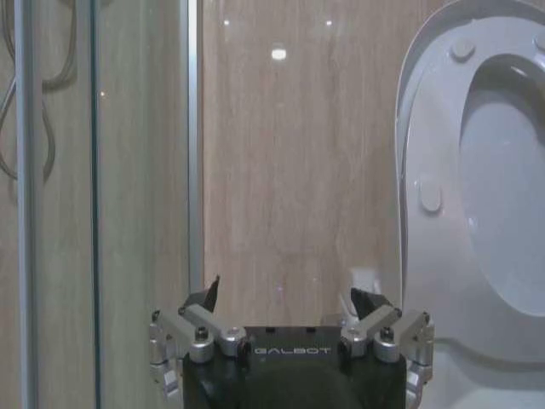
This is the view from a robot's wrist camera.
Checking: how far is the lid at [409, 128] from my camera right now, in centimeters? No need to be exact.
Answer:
43
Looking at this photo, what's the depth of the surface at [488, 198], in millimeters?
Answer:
447
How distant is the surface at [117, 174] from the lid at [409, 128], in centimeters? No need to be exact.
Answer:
66
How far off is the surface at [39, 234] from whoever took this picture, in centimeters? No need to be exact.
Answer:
29
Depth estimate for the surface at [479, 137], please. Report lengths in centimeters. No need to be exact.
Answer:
46
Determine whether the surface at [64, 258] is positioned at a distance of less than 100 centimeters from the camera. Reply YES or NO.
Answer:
YES
